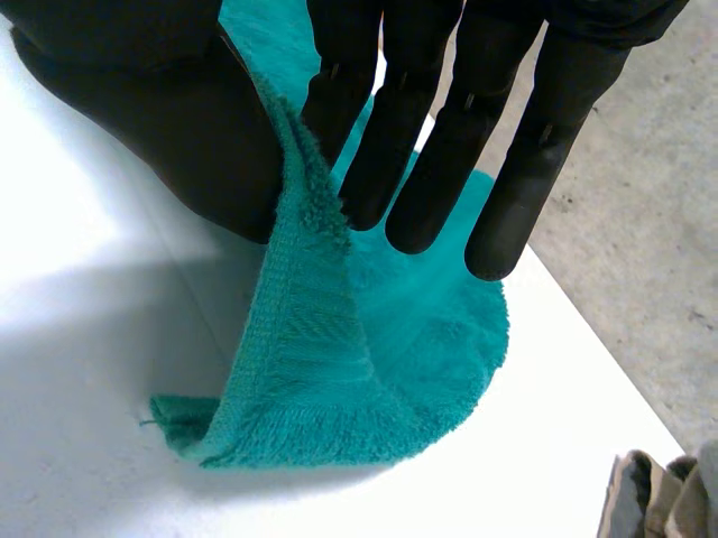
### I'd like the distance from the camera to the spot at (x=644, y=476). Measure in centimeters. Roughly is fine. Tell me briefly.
It's 33 cm away.

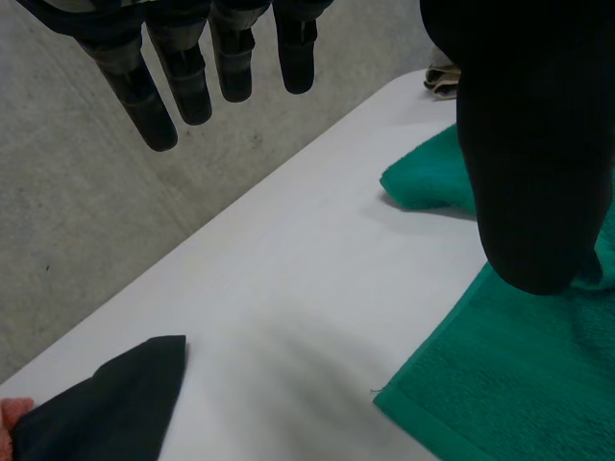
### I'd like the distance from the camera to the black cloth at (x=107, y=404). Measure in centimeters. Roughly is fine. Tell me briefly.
It's 35 cm away.

